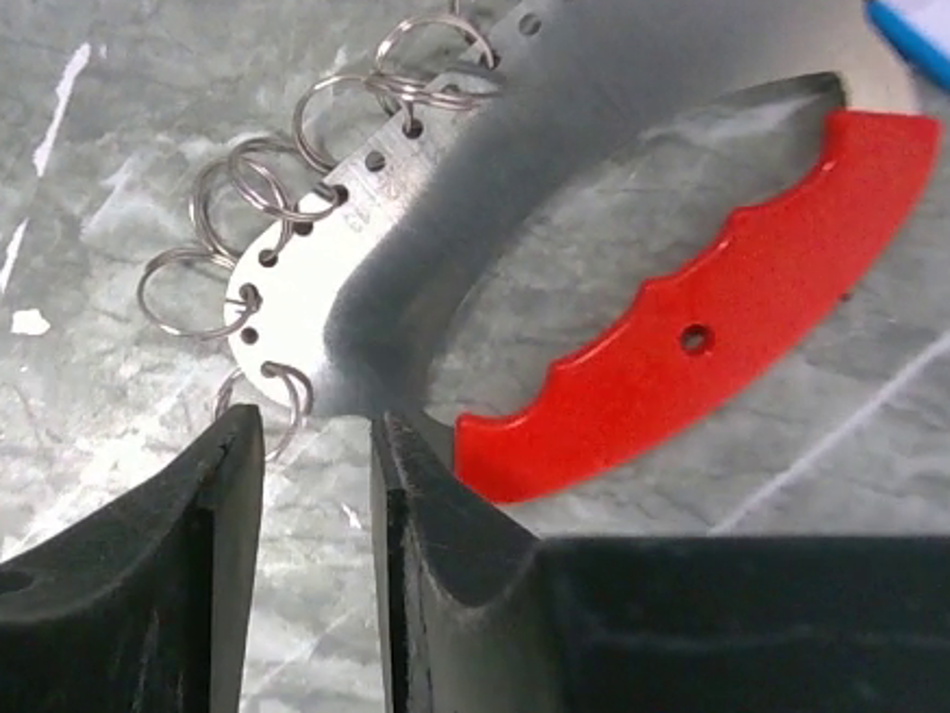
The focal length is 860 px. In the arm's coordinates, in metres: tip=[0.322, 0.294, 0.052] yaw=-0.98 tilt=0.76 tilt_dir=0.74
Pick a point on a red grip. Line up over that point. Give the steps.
Red grip: at (703, 329)
Spot straight below the gripper: (360, 374)
Gap right in the image ≈ 0.071 m
Gap up in the image ≈ 0.013 m
Image right, in the arm's axes = (cos(yaw), sin(yaw)) = (cos(-0.98), sin(-0.98)) = (0.557, -0.830)
Image up, in the arm's axes = (-sin(yaw), cos(yaw)) = (0.830, 0.557)
Move = gap right × image right + gap up × image up = 0.071 × (0.557, -0.830) + 0.013 × (0.830, 0.557) = (0.050, -0.052) m
New position = tip + move = (0.322, 0.294) + (0.050, -0.052) = (0.372, 0.242) m
Distance to move = √(0.050² + (-0.052)²) = 0.072 m
Lined up already (within 0.02 m)? 0.072 ≥ 0.02, so no
